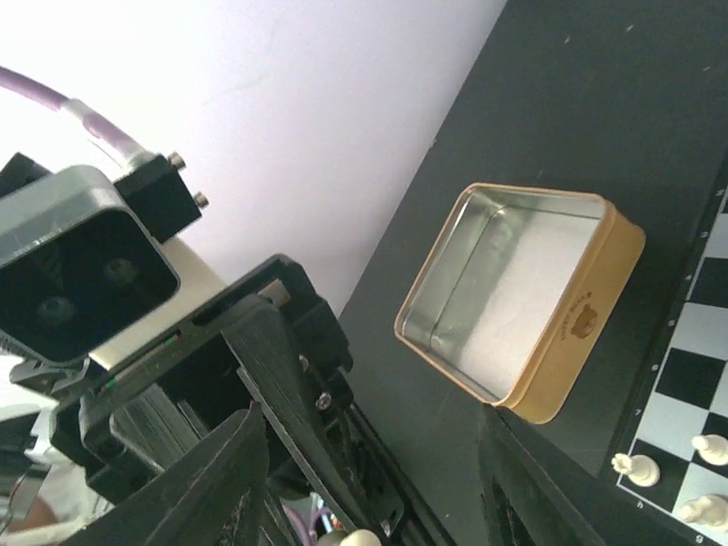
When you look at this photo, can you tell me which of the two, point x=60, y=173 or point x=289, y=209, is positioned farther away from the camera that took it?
point x=289, y=209

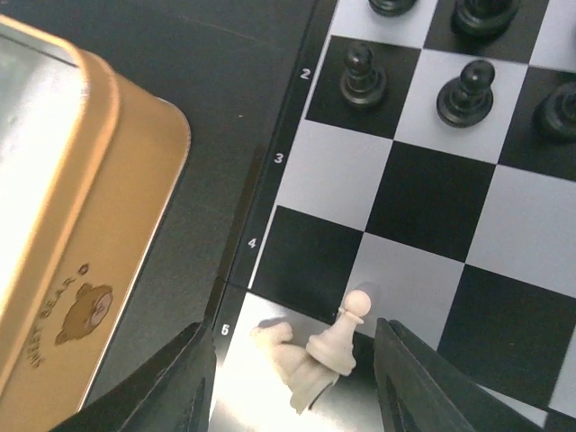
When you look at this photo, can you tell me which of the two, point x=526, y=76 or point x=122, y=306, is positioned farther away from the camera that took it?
point x=122, y=306

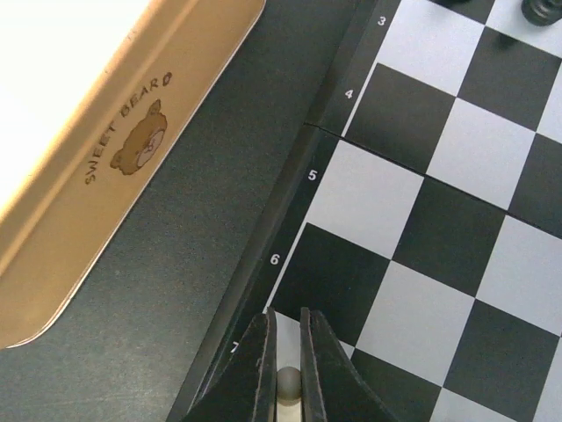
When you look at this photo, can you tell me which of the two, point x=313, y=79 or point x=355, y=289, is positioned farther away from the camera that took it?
point x=313, y=79

